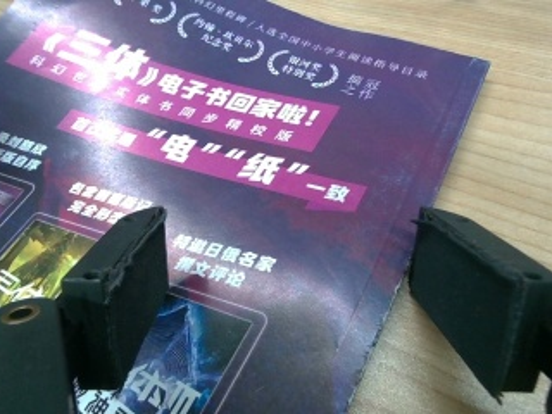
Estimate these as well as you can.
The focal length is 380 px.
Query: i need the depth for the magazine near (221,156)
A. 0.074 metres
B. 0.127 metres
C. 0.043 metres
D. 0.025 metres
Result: B.
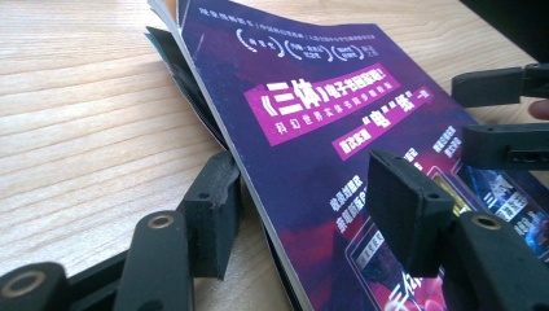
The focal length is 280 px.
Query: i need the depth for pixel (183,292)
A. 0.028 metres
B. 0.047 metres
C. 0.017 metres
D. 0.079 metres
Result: B.
